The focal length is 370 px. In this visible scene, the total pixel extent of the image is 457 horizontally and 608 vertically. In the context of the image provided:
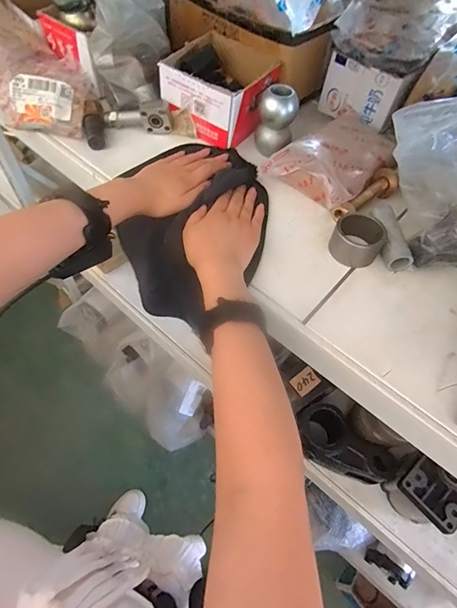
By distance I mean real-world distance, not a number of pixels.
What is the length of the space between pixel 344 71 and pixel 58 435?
1.510 meters

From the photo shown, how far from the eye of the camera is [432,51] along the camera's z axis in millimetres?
495

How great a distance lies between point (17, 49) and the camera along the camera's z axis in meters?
0.563

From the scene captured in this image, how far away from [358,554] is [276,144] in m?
0.957

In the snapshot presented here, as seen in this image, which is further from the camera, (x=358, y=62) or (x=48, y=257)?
(x=358, y=62)

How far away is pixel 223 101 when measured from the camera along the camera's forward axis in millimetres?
487

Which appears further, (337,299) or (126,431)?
(126,431)

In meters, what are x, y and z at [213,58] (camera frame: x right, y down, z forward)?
(-0.023, -0.375, 0.559)

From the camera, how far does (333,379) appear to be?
37.6cm

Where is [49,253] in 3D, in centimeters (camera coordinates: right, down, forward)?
(-16.7, -4.8, 34.3)

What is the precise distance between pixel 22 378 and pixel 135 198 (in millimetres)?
1376

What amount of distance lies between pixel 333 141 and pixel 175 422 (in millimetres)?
757

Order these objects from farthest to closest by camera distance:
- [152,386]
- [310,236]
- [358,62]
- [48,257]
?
[152,386] → [358,62] → [310,236] → [48,257]

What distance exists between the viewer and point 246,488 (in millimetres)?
224

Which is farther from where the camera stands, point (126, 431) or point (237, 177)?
point (126, 431)

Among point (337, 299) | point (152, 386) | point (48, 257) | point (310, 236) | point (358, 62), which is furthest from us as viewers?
point (152, 386)

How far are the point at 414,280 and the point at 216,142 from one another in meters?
0.335

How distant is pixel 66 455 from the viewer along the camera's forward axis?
141.4 centimetres

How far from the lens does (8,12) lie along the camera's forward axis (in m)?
0.595

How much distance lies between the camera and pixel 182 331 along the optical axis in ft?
2.595

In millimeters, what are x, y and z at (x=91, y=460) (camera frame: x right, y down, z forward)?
(-527, 603, 1407)

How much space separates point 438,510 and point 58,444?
1.350m

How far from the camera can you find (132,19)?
0.514 meters
